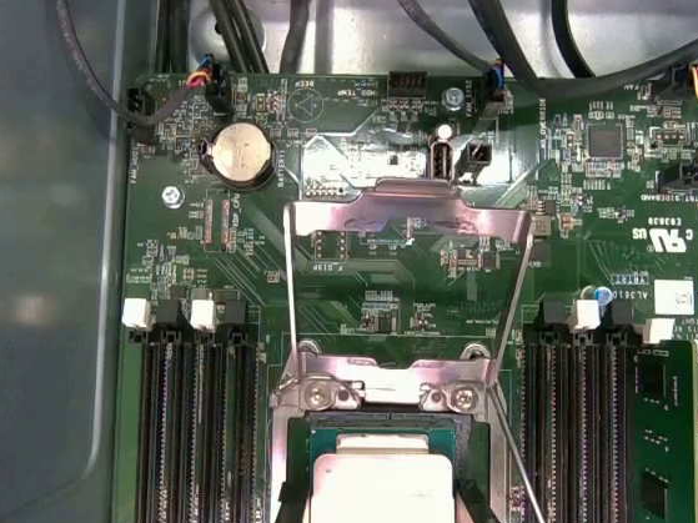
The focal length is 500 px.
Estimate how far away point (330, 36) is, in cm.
18.6
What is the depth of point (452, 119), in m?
0.169
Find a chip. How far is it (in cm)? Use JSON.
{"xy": [603, 136], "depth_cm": 16.7}
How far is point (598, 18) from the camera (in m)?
0.184
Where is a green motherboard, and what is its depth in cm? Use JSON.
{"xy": [643, 232], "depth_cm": 16.5}
